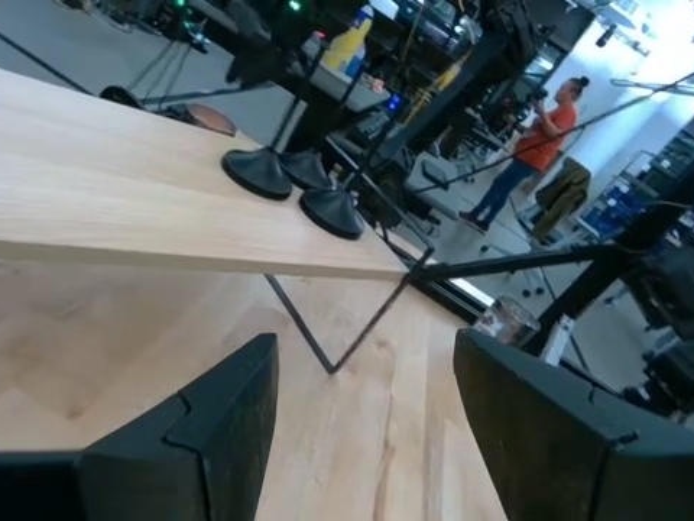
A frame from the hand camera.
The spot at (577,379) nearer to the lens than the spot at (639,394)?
yes
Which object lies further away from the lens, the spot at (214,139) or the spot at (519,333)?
The spot at (519,333) is more distant.
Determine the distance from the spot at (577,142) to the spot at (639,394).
Estimated: 410.7 cm.
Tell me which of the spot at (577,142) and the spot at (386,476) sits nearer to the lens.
The spot at (386,476) is closest.
